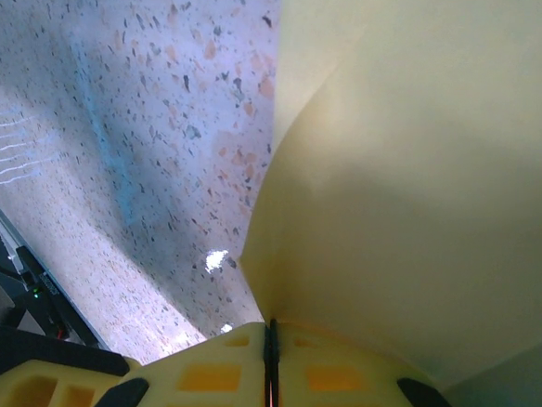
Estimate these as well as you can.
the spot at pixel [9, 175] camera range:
0.315 meters
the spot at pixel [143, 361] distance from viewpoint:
0.229 meters
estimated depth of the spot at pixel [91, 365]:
0.100 meters
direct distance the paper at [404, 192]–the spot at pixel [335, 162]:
0.013 meters
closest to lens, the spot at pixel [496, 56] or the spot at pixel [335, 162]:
The spot at pixel [496, 56]
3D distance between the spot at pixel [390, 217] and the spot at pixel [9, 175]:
0.359 meters
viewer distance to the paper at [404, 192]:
0.057 meters
